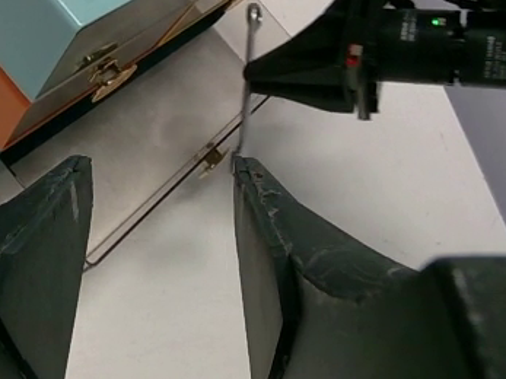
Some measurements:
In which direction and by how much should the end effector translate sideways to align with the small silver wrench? right by 6 centimetres
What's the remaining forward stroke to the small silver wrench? 23 centimetres
